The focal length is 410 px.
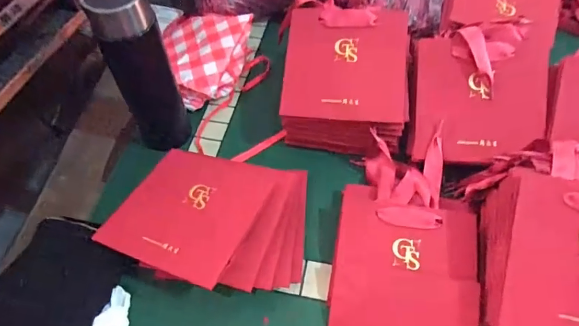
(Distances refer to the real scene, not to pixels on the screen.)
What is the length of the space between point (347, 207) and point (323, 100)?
0.126 m

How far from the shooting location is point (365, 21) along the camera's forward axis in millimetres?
497

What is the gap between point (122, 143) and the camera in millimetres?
535

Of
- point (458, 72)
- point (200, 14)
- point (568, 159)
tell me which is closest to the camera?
point (568, 159)

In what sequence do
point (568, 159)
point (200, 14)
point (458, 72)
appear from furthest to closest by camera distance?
point (200, 14) > point (458, 72) > point (568, 159)

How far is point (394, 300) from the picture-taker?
411mm

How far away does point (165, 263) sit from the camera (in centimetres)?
39.0

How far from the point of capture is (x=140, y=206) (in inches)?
16.93

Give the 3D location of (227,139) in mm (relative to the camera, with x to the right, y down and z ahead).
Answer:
(-84, -32, 556)

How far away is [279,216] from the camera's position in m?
0.438

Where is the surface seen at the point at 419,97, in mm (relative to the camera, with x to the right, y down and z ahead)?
(154, -78, 489)

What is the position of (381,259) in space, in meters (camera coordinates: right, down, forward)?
(0.094, 0.099, 0.426)

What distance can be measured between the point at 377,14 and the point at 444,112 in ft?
0.468

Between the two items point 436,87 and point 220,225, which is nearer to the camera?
point 220,225

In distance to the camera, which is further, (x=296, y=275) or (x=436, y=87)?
(x=436, y=87)

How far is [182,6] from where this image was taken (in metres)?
0.781

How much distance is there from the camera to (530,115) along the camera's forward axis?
45.5cm

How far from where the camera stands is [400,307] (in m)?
0.409

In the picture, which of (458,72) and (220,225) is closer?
(220,225)

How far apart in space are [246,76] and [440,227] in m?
0.346

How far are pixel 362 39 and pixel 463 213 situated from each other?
0.230m

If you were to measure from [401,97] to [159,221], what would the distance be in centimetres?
29.5

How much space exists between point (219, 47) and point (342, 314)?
385 mm
